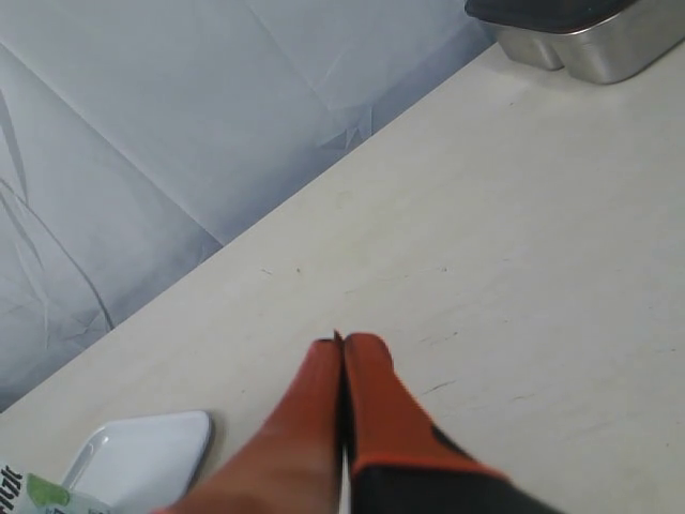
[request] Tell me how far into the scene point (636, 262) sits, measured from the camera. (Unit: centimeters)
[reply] 33.2cm
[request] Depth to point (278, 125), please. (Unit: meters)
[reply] 0.722m
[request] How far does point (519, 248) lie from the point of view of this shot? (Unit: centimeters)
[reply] 39.8cm
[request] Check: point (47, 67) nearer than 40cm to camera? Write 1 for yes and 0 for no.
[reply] 0
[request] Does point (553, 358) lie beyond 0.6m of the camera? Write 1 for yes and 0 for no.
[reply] 0
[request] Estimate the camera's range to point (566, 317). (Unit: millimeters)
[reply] 332mm
